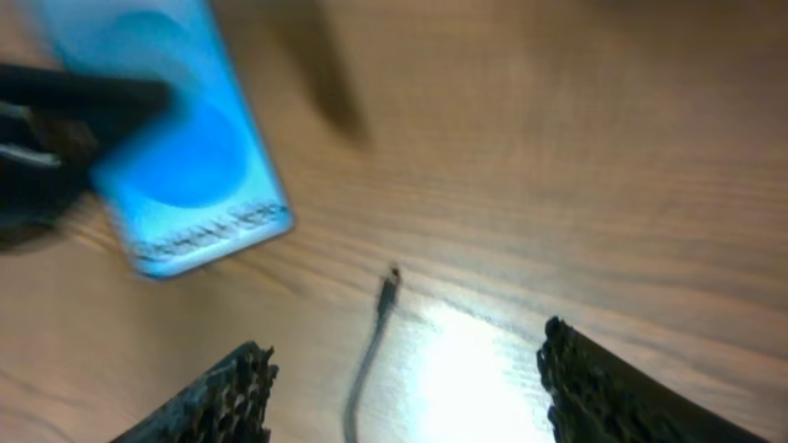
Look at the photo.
Q: Compute the left/right, up/down and forward/back components of the move to the phone at (187,183), in the hand frame. No need to be exact. Use a full sentence.
A: The end effector reaches the phone at (187,183) with its fingertips after moving 103 mm to the left, 4 mm up and 117 mm forward.
